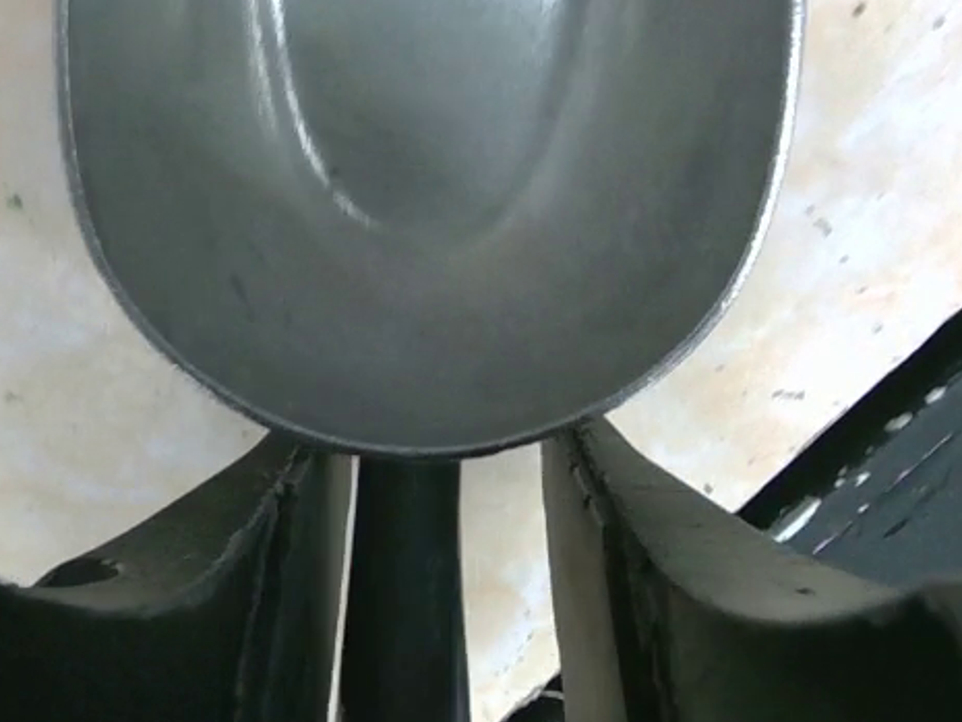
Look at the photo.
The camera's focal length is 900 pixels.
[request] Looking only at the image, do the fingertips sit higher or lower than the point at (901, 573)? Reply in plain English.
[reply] The fingertips are higher in the image.
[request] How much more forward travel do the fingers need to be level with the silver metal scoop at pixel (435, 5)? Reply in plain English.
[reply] Depth-wise, along the approach, the silver metal scoop at pixel (435, 5) lies in front of the fingers by 1 inch.
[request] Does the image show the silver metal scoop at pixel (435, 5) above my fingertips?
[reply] Yes.
